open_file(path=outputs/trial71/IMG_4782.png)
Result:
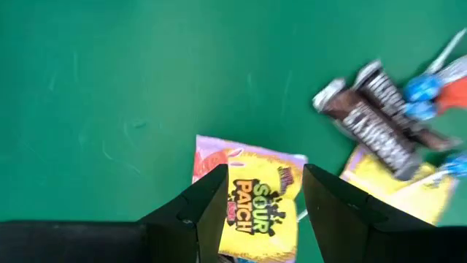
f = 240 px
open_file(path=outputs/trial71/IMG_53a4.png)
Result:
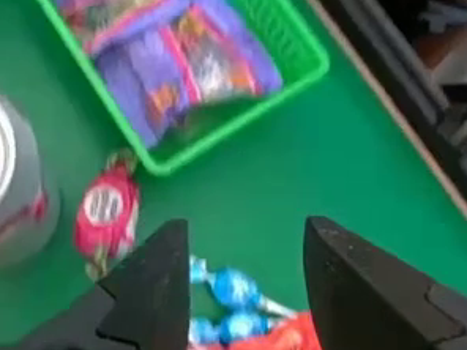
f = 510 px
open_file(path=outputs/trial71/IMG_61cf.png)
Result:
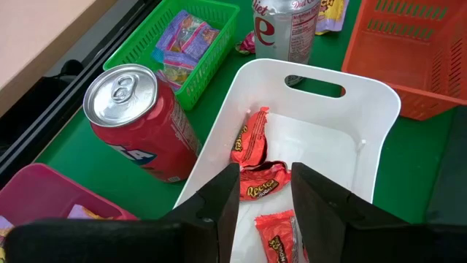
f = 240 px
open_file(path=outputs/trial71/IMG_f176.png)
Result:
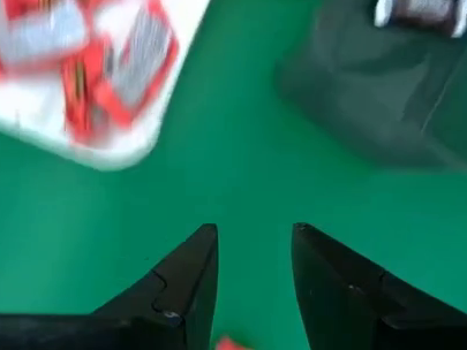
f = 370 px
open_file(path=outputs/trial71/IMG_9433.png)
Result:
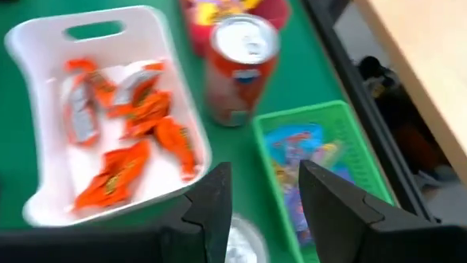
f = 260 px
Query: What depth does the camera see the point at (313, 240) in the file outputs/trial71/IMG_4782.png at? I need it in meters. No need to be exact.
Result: 0.18
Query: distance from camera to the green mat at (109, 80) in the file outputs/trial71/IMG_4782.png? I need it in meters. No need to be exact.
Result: 0.17
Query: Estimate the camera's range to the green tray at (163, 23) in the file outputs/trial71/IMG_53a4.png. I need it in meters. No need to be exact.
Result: 0.29
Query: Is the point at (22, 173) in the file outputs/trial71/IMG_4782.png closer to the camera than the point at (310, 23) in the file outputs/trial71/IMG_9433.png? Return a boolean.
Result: True
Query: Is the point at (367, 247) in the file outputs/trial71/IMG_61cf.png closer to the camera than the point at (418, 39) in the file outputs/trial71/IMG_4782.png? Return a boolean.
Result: True
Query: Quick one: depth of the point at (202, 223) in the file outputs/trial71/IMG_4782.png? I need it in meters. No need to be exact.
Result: 0.06
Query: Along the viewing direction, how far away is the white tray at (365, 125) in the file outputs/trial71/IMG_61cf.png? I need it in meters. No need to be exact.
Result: 0.23
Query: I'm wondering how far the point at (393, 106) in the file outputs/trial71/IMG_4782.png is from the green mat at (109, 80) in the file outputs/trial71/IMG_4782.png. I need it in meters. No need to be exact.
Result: 0.21
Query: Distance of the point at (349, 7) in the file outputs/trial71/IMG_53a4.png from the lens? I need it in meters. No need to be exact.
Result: 0.34
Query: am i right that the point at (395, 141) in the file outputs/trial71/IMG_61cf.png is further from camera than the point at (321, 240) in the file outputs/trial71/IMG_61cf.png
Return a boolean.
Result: True
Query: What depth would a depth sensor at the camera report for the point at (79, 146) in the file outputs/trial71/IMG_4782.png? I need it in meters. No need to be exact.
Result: 0.17
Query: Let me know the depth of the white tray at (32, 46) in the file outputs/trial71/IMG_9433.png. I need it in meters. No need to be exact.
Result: 0.25
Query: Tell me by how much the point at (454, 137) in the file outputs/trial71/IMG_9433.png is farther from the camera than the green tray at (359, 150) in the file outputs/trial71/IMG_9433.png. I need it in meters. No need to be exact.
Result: 0.07
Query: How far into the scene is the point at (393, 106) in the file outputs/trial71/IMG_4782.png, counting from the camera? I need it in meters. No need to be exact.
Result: 0.17
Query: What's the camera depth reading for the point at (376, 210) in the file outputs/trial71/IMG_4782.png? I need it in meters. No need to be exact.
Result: 0.06
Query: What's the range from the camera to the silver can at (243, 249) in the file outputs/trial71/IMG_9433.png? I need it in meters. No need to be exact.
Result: 0.16
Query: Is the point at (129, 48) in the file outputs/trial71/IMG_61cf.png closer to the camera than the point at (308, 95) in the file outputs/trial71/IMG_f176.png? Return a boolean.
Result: False
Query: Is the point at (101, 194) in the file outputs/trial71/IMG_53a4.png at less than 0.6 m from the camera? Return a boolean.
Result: True
